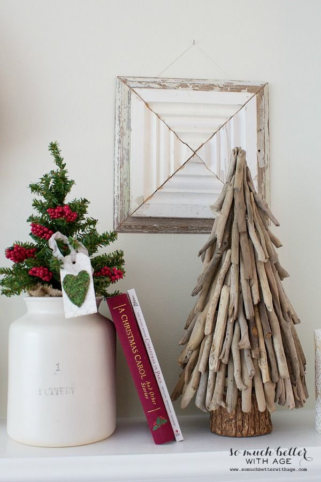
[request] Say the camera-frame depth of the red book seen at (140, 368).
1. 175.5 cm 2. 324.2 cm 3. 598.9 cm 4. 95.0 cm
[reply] 4.
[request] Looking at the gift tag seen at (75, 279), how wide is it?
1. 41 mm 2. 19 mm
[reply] 1.
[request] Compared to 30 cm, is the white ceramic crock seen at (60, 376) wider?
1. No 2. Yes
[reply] 1.
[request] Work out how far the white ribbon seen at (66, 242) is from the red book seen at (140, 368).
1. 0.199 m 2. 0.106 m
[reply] 1.
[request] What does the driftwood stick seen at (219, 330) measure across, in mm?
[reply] 13 mm
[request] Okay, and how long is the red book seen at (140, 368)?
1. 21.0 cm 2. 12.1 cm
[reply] 1.
